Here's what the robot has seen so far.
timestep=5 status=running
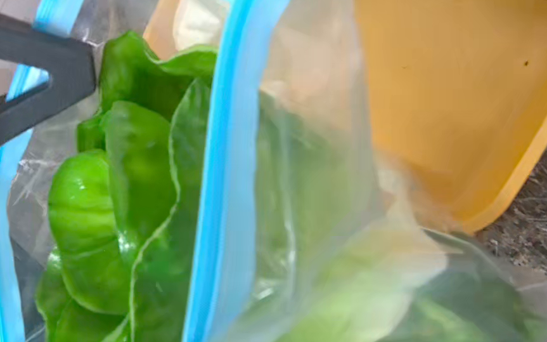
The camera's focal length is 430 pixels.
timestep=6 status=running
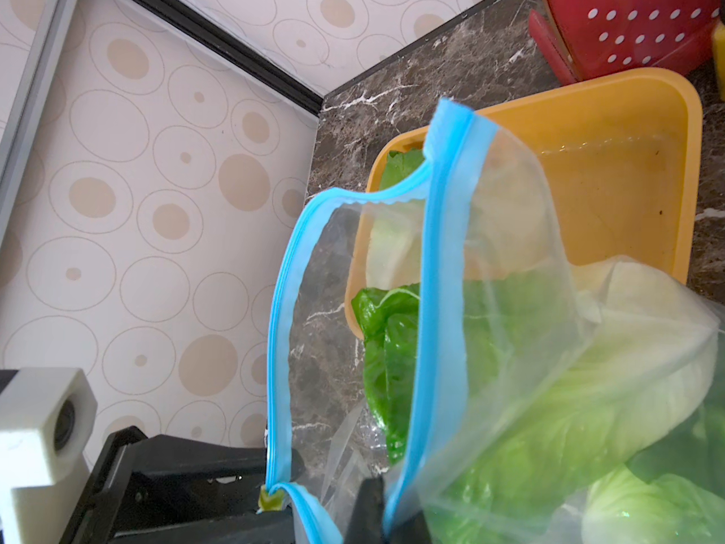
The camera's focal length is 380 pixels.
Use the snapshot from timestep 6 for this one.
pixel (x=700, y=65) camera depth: 0.30 metres
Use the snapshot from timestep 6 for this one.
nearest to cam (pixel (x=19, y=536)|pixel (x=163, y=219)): Pixel (x=19, y=536)
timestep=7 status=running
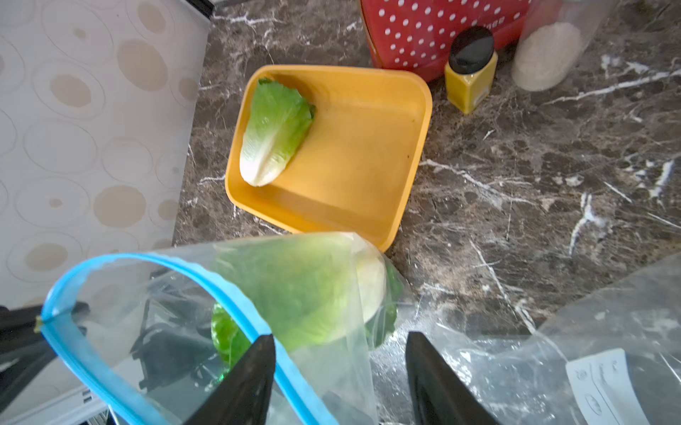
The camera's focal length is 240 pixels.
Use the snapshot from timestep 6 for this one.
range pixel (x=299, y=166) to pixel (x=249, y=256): 0.22 metres
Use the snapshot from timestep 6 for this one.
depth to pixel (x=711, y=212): 0.29 metres
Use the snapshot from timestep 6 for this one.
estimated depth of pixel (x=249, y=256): 0.78 metres
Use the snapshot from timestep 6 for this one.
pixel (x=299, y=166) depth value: 0.86 metres
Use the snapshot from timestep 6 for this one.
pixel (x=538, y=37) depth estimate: 0.41 metres
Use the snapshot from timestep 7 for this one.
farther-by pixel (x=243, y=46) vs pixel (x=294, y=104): 0.18 metres
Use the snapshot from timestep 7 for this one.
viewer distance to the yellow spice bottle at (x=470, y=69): 0.26 metres
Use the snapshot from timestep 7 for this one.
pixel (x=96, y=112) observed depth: 0.54 metres
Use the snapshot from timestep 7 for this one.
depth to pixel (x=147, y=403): 0.15 metres
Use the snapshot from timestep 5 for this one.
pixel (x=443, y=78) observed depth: 0.41 metres
